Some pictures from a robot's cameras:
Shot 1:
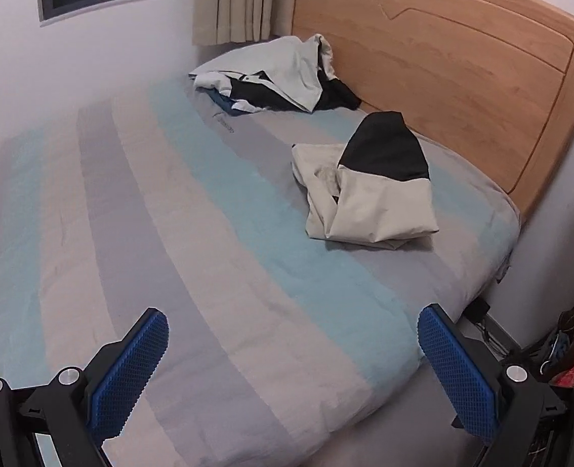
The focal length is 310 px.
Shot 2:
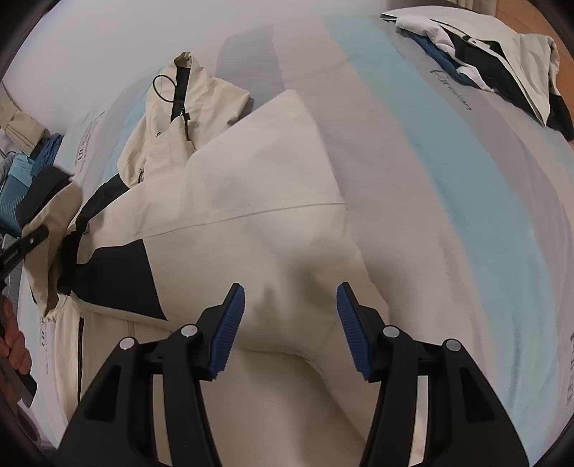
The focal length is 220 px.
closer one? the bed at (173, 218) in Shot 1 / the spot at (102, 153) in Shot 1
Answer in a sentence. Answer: Comparing how far the bed at (173, 218) in Shot 1 and the spot at (102, 153) in Shot 1 are from the camera, the nearer is the bed at (173, 218) in Shot 1.
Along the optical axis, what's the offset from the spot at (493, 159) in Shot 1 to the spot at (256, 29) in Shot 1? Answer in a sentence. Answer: The front-to-back separation from the spot at (493, 159) in Shot 1 back to the spot at (256, 29) in Shot 1 is 39.7 cm.
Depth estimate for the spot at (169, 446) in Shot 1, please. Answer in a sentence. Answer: Seen from the camera, the spot at (169, 446) in Shot 1 lies at a depth of 32.0 cm.
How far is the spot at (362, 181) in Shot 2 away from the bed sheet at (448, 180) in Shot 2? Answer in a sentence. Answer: The actual distance between the spot at (362, 181) in Shot 2 and the bed sheet at (448, 180) in Shot 2 is close to 10.9 cm.
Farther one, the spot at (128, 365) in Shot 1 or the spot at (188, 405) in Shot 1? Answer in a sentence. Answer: Of the spot at (128, 365) in Shot 1 and the spot at (188, 405) in Shot 1, the one with the larger depth is the spot at (188, 405) in Shot 1.
